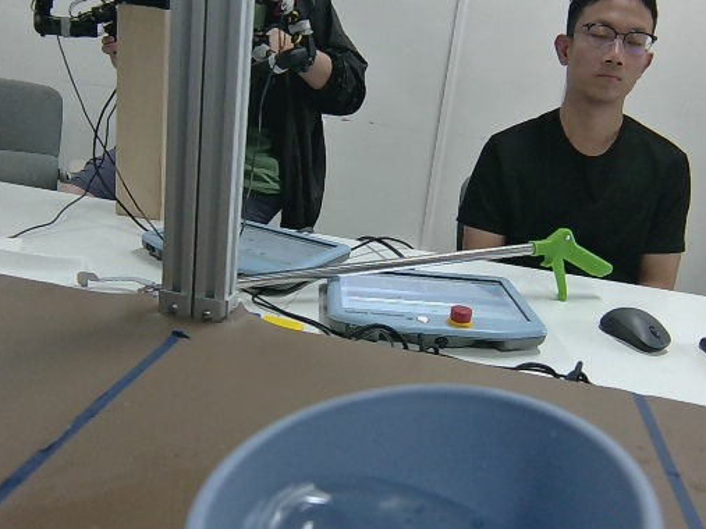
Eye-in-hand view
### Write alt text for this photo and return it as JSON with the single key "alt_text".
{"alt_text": "A blue container in front of a metal post, a green-handled grabber tool and two tablet-like devices, with a person in a black T-shirt seated behind the table and another person standing."}

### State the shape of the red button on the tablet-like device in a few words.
Round, like a short cylinder

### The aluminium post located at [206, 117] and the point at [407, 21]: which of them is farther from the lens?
Farther: the point at [407, 21]

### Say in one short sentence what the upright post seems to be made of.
It seems to be made of aluminium.

